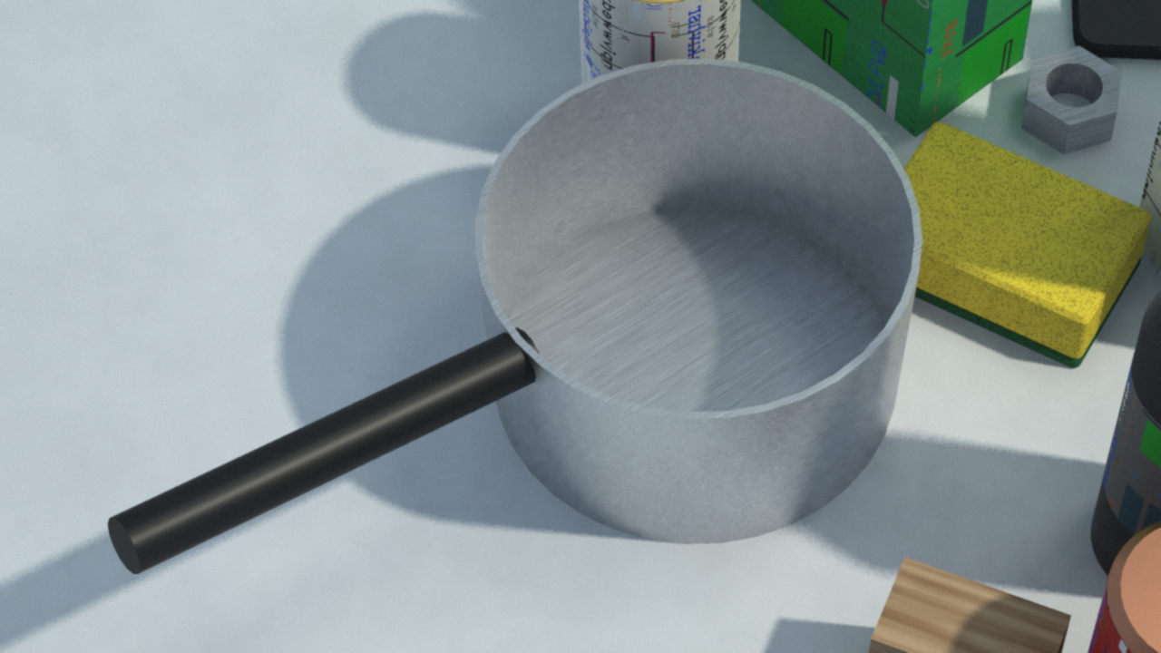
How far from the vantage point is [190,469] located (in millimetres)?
1128

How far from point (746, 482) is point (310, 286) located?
0.221 metres

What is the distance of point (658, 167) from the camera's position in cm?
116.7

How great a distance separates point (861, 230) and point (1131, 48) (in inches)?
6.89

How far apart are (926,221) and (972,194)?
2.4 centimetres

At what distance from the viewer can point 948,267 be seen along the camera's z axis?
44.80 inches

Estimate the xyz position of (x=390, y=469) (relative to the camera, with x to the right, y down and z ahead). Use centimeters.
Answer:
(-7.6, 5.7, 112.5)

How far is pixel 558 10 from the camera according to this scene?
1260 mm

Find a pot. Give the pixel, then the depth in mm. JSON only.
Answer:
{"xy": [652, 300], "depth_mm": 1164}

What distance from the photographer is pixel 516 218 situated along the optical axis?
1.128 m

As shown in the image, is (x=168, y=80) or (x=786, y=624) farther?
(x=168, y=80)

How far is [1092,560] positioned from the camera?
1095 millimetres

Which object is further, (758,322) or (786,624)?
(758,322)

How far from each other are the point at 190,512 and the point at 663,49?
287 mm

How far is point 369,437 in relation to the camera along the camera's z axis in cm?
101.1

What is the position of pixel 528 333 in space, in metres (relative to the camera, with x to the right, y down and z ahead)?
(-0.021, 0.003, 1.156)

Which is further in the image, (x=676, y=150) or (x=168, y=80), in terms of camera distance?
(x=168, y=80)

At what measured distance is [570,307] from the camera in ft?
3.817
